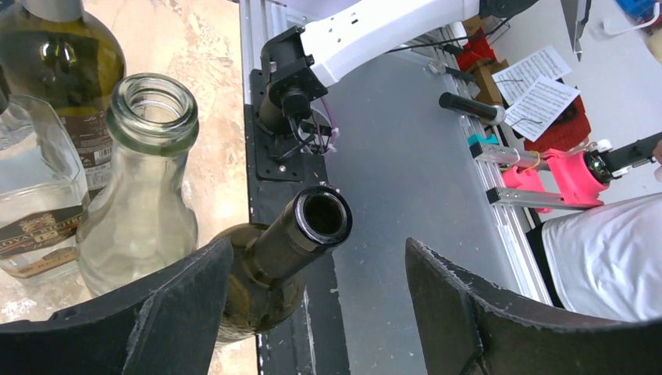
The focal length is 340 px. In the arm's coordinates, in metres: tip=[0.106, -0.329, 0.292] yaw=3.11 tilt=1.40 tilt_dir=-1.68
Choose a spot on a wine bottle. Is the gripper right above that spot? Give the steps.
Wine bottle: pixel (279, 248)
Spot straight below the gripper: (318, 245)
Gap right in the image ≈ -0.013 m
Gap up in the image ≈ 0.002 m
Image right, in the arm's axes = (cos(yaw), sin(yaw)) = (cos(3.11), sin(3.11)) = (-1.000, 0.032)
Image up, in the arm's axes = (-sin(yaw), cos(yaw)) = (-0.032, -1.000)
Move = gap right × image right + gap up × image up = -0.013 × (-1.000, 0.032) + 0.002 × (-0.032, -1.000) = (0.013, -0.002) m
New position = tip + move = (0.106, -0.329) + (0.013, -0.002) = (0.119, -0.331) m
Length of the move = √(0.013² + (-0.002)²) = 0.013 m
Lined up (within 0.02 m)? 0.013 < 0.02, so yes
